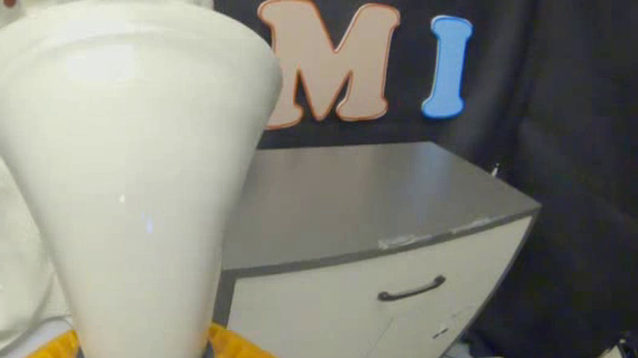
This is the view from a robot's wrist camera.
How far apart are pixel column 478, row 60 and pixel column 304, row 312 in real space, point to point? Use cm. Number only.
90.0
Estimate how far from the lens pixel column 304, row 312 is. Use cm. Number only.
43.1
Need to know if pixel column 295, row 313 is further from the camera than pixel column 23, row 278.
yes
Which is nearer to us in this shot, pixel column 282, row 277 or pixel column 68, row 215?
pixel column 68, row 215
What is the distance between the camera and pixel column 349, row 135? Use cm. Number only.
88.6
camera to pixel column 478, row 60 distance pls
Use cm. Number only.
98.2
